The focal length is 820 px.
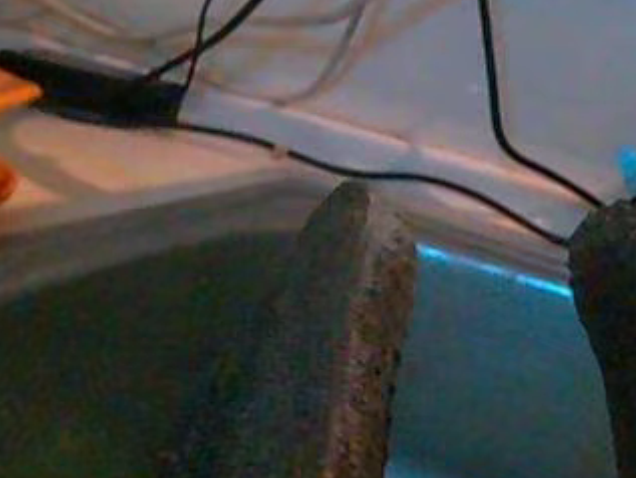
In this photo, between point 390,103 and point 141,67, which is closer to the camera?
point 390,103

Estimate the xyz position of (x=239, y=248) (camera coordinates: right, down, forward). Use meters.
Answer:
(-0.041, 0.004, 0.452)

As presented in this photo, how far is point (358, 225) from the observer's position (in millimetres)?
91

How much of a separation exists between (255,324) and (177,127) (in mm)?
569

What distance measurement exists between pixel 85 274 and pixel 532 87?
0.31m

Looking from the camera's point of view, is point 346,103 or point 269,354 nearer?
point 269,354

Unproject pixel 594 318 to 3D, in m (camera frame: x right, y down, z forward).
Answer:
(0.032, 0.009, 0.093)

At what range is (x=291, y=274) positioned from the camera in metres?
0.09

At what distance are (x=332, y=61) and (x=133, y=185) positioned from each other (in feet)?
0.60

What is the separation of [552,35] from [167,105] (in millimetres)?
292

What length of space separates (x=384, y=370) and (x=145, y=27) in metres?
0.62

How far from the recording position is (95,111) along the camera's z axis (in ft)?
2.04

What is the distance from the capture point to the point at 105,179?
0.48 meters

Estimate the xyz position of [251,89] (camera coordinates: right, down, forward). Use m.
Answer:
(-0.050, -0.115, 0.626)

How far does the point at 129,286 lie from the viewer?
38.5cm

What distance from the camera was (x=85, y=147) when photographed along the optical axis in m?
0.53

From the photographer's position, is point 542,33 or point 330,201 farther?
point 542,33

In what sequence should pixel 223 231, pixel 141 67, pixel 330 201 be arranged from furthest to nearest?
pixel 141 67 → pixel 223 231 → pixel 330 201

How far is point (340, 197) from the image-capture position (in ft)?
0.32

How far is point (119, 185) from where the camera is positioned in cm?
47.8

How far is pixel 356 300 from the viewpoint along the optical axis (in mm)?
78

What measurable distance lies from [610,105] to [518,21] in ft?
0.27

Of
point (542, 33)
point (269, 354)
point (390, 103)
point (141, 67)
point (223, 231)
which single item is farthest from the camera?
point (141, 67)
